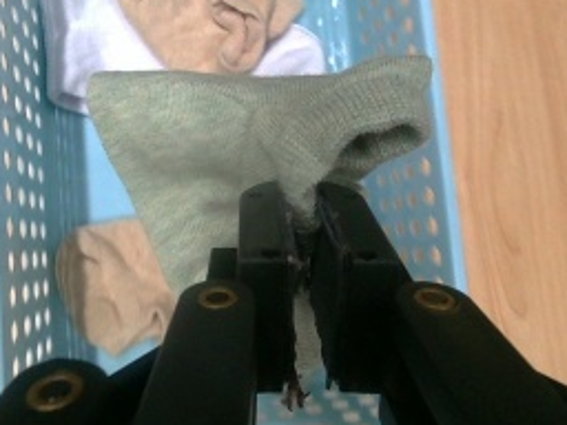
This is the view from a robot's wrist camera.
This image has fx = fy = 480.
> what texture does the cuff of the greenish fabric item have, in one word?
ribbed
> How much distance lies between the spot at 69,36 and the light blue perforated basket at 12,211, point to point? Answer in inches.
The spot at 69,36 and the light blue perforated basket at 12,211 sit about 5 inches from each other.
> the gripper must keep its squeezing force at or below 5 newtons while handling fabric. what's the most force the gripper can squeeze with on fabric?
it can squeeze with at most 5 newtons.
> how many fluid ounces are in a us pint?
there are 16 fluid ounces in a us pint.
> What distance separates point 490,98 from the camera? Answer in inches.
The estimated depth of point 490,98 from the camera is 14 inches.
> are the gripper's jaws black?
yes, they're black
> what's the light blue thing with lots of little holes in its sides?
it's a plastic basket.
